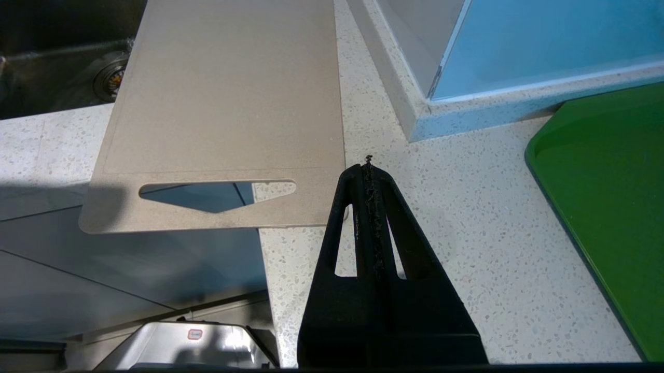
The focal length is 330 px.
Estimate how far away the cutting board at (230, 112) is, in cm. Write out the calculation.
Real size ~ 25.1 cm
Opposite edges: (110, 117), (341, 109)
Size in pixels = sqrt((341 - 110)**2 + (117 - 109)**2) = 231 px
Distance from the camera = focal length * real size / size in pixels = 330 * 25.1 / 231 = 35.9 cm
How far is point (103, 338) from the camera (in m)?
1.040
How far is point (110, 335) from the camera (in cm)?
104.4
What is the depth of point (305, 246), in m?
0.306
